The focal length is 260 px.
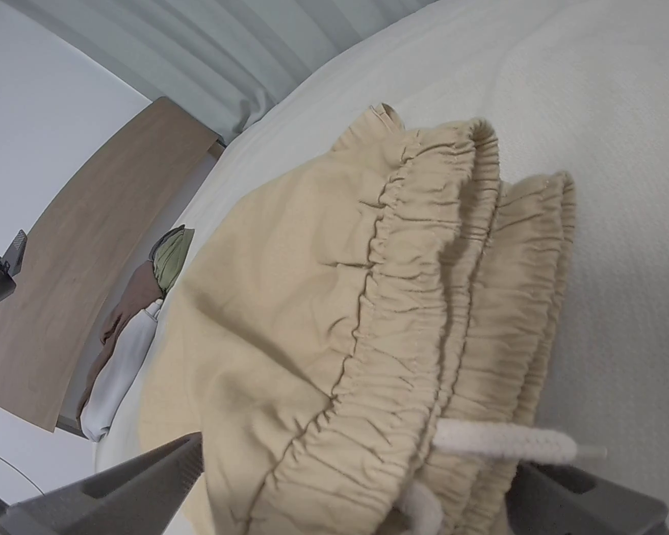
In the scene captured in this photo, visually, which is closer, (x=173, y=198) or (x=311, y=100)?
(x=311, y=100)

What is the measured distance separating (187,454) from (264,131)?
82.4cm

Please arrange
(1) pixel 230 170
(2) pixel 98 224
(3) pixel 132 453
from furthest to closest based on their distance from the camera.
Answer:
(2) pixel 98 224 > (1) pixel 230 170 > (3) pixel 132 453

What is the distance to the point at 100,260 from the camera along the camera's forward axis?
0.787 m

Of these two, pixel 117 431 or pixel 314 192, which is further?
pixel 117 431

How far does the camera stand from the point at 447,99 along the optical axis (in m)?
0.165

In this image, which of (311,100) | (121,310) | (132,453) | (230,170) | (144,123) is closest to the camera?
(132,453)

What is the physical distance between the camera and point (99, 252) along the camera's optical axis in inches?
31.10

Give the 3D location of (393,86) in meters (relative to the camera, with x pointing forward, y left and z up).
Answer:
(0.260, -0.064, 0.200)

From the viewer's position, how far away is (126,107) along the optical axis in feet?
3.346

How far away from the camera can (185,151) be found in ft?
3.806

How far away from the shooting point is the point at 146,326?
0.393m

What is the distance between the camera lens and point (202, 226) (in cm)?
52.4

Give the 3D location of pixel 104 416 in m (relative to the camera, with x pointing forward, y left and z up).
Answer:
(0.316, 0.398, -0.241)

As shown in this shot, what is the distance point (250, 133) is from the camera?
0.990 m

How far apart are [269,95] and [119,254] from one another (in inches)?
37.31

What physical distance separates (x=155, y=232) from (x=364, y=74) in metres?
1.001

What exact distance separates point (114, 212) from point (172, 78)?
71.8 centimetres

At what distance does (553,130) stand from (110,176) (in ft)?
4.334

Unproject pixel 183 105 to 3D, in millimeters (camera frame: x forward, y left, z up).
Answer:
(1130, 747, 830)

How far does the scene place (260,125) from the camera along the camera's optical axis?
925mm

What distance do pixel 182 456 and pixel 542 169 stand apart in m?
0.167

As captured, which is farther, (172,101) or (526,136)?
(172,101)
